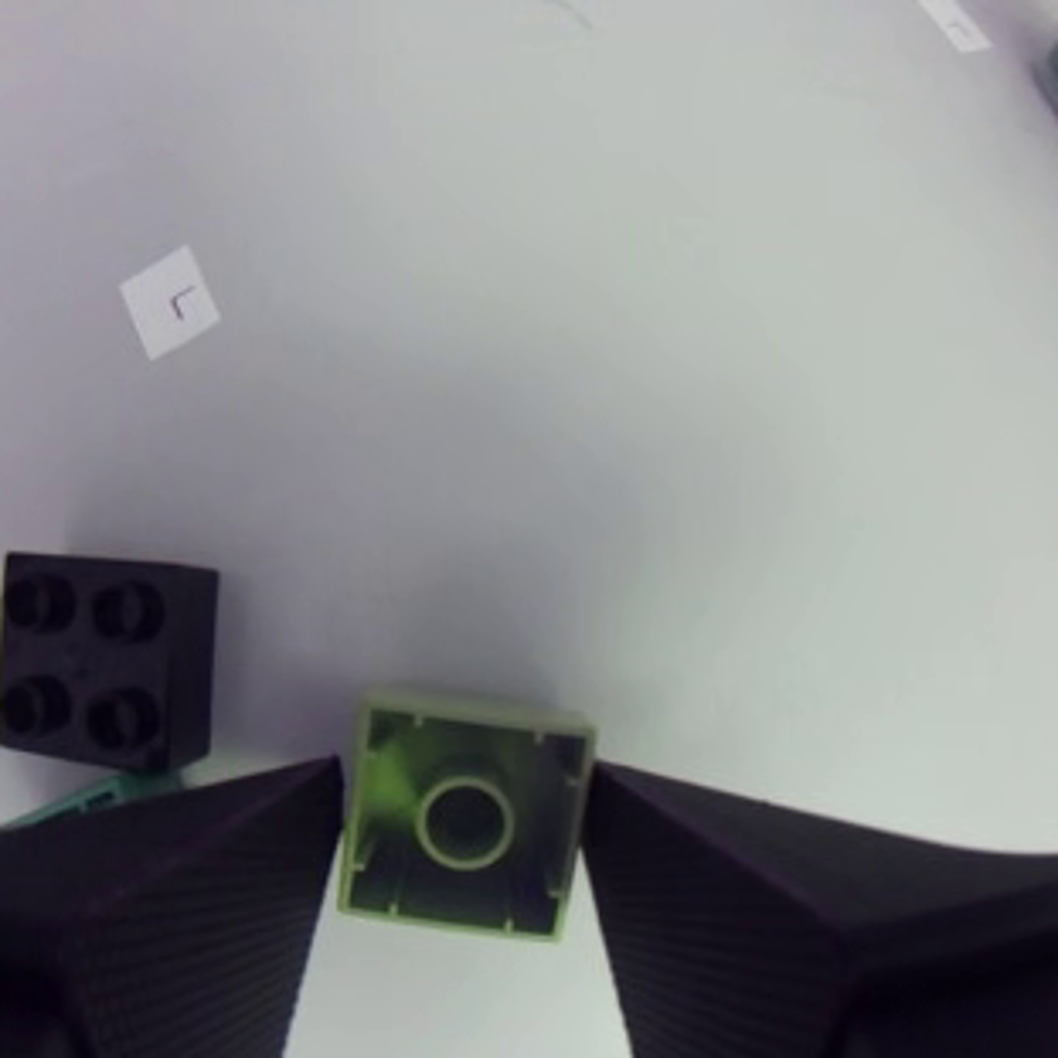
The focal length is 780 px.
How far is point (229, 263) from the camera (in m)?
0.127
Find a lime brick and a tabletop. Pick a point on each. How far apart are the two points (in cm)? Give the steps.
Lime brick: pixel (471, 807), depth ≈ 12.0 cm
Tabletop: pixel (705, 409), depth ≈ 12.5 cm
Offset in the image plane ≈ 7.6 cm
Depth offset = 12.5 − 12.0 = 0.5 cm
Distance = √(offset in the image plane² + depth offset²) = √(7.6² + 0.5²) = 7.6 cm
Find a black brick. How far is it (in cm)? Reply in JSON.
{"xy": [110, 658], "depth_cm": 10.6}
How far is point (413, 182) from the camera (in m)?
0.127
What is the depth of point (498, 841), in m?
0.115
